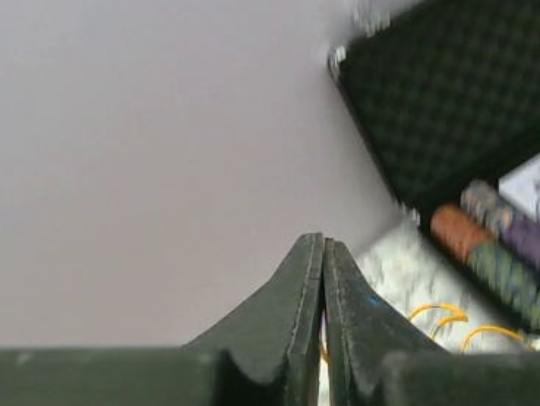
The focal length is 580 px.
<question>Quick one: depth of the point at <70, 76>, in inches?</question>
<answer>About 18.8 in.</answer>
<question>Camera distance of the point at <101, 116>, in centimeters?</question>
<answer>The depth is 49.9 cm.</answer>
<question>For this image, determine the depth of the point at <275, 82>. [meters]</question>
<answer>Depth: 0.559 m.</answer>
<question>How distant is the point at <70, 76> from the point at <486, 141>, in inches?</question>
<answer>The distance is about 17.4 in.</answer>
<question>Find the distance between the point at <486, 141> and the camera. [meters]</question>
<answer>Maybe 0.640 m.</answer>
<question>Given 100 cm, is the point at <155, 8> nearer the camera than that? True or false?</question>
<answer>True.</answer>
